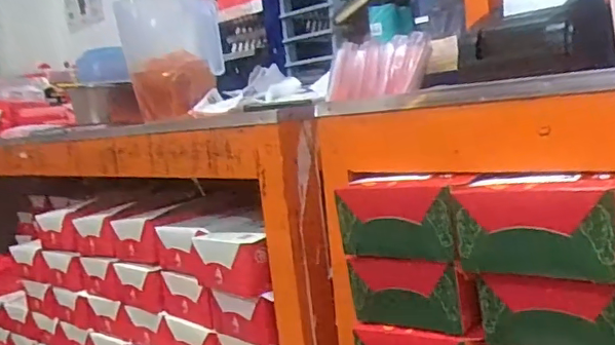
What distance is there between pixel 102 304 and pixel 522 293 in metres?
0.731

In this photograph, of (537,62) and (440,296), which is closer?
(440,296)

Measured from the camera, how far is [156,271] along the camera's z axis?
0.832 metres

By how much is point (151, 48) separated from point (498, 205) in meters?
0.703

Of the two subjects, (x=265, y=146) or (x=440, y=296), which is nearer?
(x=440, y=296)

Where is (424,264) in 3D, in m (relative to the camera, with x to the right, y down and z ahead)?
(0.094, 0.074, 0.461)

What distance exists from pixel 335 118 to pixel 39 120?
1395 mm

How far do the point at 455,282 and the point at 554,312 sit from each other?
78 mm

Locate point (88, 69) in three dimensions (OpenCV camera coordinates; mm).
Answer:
(-778, -368, 2077)

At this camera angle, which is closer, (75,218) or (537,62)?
(537,62)

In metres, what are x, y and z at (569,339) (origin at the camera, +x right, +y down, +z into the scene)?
(0.182, 0.116, 0.395)

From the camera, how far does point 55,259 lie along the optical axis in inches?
41.73

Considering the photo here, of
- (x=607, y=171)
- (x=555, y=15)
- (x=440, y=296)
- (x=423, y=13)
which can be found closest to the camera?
(x=607, y=171)

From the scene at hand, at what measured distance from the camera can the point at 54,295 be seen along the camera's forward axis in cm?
109.4

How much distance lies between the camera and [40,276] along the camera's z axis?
1.087m

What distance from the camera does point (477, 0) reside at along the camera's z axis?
736 mm

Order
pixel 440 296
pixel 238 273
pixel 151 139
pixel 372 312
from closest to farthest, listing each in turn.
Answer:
pixel 440 296 → pixel 372 312 → pixel 238 273 → pixel 151 139

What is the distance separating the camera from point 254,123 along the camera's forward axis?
24.33 inches

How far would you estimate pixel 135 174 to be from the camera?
81.2cm

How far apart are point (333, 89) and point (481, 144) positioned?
357 mm

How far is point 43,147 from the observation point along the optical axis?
1.030m

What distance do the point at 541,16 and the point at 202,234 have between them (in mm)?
464

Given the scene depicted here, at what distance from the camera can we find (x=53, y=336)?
1.116 metres
